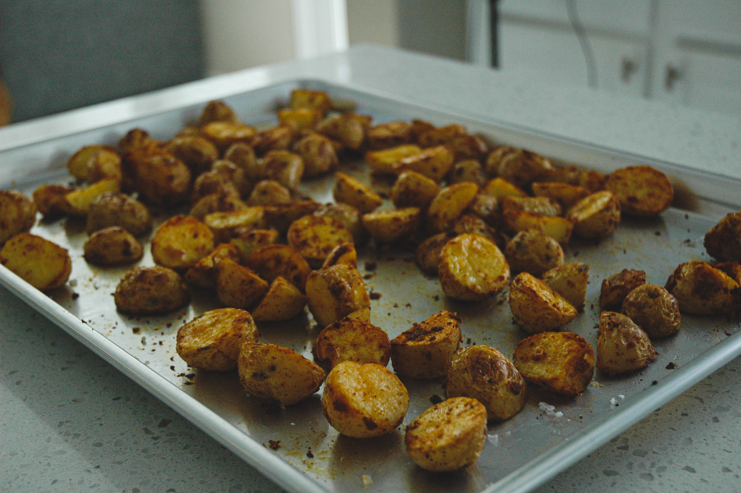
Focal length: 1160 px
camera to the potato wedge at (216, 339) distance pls about 598mm
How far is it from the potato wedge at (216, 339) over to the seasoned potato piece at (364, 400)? about 99mm
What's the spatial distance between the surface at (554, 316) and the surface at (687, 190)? about 208mm
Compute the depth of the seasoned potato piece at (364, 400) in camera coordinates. about 539mm
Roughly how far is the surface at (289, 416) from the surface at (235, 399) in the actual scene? about 32mm
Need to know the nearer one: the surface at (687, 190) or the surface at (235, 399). the surface at (235, 399)
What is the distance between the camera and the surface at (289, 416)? about 567mm
